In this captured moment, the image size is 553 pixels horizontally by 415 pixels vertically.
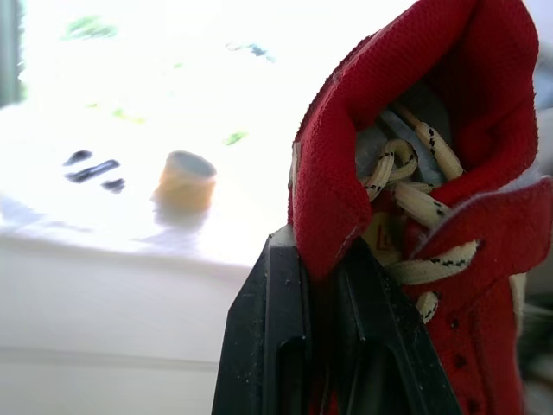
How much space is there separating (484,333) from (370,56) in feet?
0.247

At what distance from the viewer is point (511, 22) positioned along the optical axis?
0.071 metres

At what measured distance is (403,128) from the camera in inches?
3.77

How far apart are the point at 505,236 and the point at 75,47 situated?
3.591 feet

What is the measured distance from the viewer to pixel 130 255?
14.58 inches

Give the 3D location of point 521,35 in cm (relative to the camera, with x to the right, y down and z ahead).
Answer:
(5.2, -3.6, 7.2)

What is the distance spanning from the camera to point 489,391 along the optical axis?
9.7cm

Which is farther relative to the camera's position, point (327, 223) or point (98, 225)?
point (98, 225)

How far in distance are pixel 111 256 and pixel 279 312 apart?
347 millimetres

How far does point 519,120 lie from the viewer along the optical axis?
0.083 metres

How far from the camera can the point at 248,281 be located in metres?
0.070

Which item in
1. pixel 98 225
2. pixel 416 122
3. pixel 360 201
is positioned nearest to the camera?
pixel 360 201

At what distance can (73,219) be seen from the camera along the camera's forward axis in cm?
37.8

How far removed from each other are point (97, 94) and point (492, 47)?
106.1 cm

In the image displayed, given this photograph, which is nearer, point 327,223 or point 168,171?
point 327,223

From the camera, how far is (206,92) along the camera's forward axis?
90.8cm

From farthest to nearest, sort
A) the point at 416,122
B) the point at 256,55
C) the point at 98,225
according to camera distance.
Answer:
the point at 256,55
the point at 98,225
the point at 416,122

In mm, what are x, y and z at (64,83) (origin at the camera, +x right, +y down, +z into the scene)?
(-563, -327, 896)

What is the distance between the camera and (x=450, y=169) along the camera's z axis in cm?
8.9

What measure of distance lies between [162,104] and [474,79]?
3.136ft

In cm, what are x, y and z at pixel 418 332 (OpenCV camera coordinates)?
(2.5, 2.2, 6.1)
